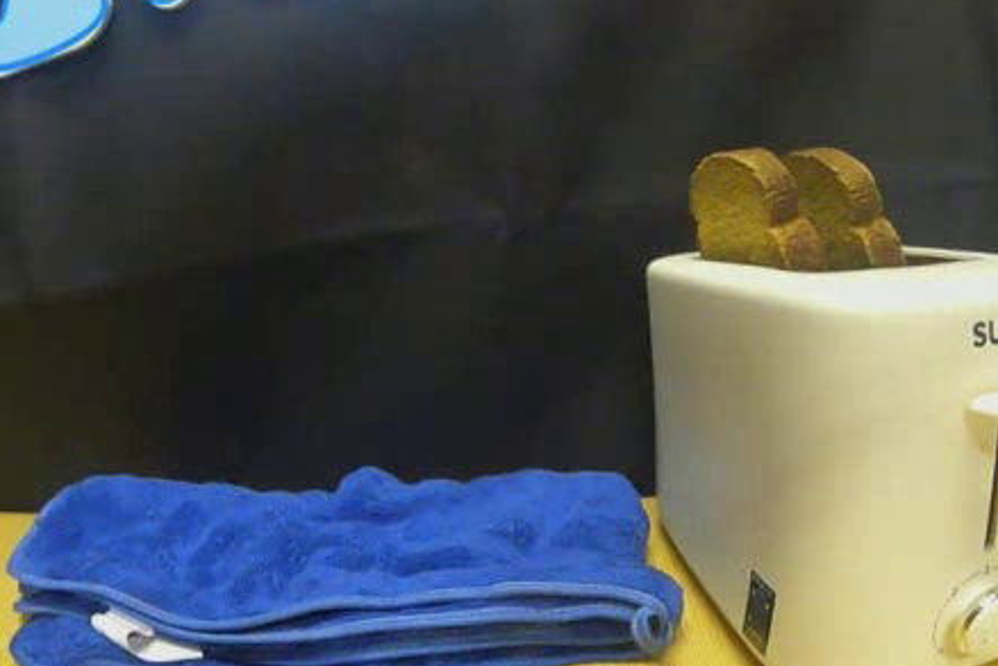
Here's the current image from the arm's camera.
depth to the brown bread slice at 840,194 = 23.9 centimetres
